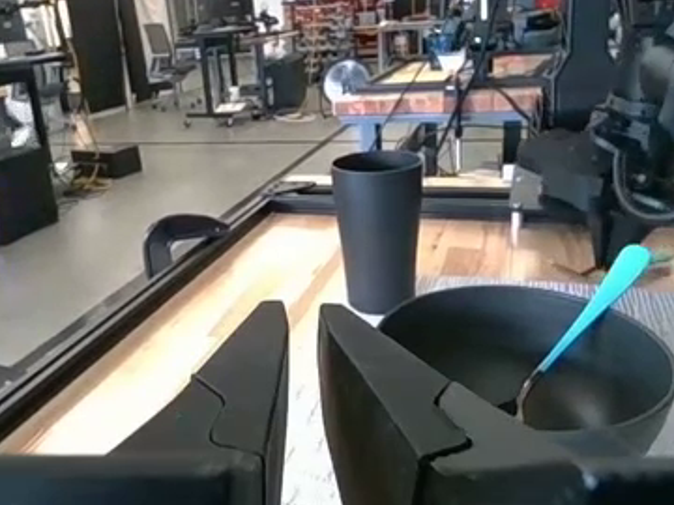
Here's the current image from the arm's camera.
the surface at (219, 90) z-depth = 5.5 m
the surface at (145, 60) ↔ the surface at (12, 32) distance = 1.6 m
lens-to-surface at (498, 318) distance = 0.4 m
extra camera distance the surface at (12, 32) compared to the surface at (538, 186) = 2.9 m
the surface at (360, 259) range from camera = 0.5 m
lens-to-surface at (234, 38) distance = 5.2 m
the surface at (360, 259) / the surface at (219, 90) distance = 5.3 m
measured depth of the surface at (145, 60) = 5.1 m
